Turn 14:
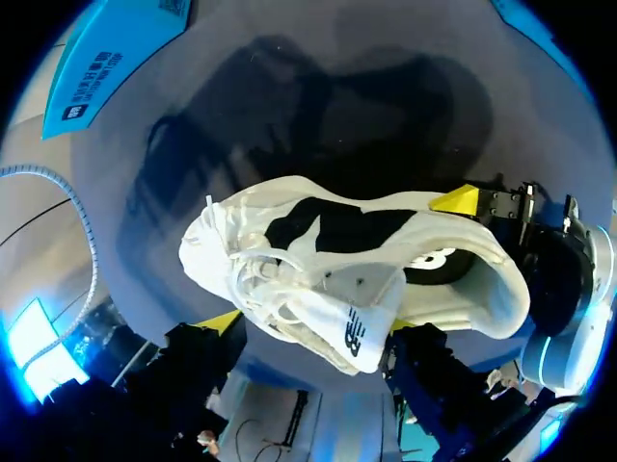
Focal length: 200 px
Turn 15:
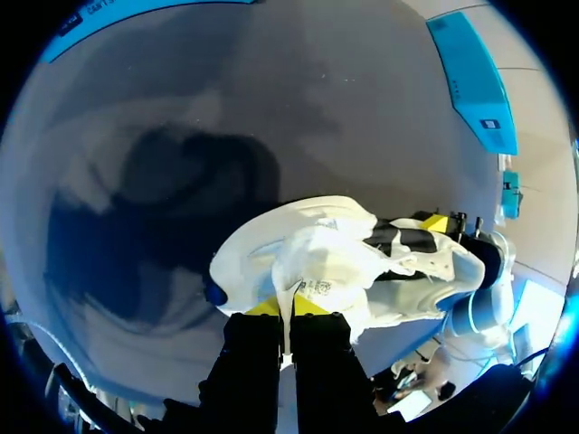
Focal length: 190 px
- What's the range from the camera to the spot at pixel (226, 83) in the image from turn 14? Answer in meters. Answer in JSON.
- {"result_m": 0.147}
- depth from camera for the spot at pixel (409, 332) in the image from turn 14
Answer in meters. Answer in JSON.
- {"result_m": 0.071}
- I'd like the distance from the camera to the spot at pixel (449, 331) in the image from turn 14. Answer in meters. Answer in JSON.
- {"result_m": 0.215}
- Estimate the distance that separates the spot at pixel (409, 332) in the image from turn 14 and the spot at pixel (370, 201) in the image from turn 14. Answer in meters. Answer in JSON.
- {"result_m": 0.117}
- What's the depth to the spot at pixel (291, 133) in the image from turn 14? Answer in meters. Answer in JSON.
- {"result_m": 0.161}
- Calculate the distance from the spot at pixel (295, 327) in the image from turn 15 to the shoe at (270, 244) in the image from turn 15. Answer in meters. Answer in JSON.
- {"result_m": 0.052}
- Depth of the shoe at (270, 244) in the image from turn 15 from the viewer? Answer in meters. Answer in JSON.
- {"result_m": 0.115}
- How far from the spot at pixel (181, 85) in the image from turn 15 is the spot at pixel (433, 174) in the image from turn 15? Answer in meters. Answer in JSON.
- {"result_m": 0.343}
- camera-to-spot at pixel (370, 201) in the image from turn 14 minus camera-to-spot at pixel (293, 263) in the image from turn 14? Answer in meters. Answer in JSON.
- {"result_m": 0.056}
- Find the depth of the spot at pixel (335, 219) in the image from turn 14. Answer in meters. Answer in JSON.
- {"result_m": 0.122}
